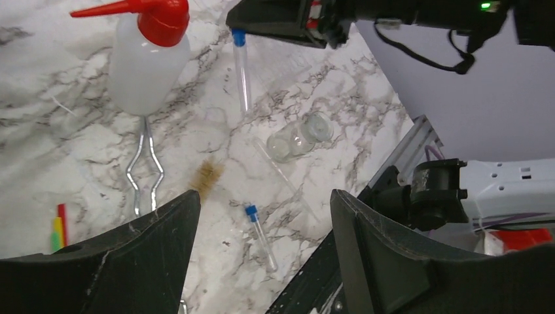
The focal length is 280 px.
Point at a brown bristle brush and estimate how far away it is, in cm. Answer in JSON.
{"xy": [209, 173], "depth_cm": 32.7}
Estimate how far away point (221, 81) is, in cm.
37.9
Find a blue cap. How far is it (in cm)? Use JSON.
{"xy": [237, 33], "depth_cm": 26.0}
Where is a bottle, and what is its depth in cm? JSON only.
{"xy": [292, 142], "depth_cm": 35.1}
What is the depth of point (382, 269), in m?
0.080
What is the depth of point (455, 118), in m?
0.630
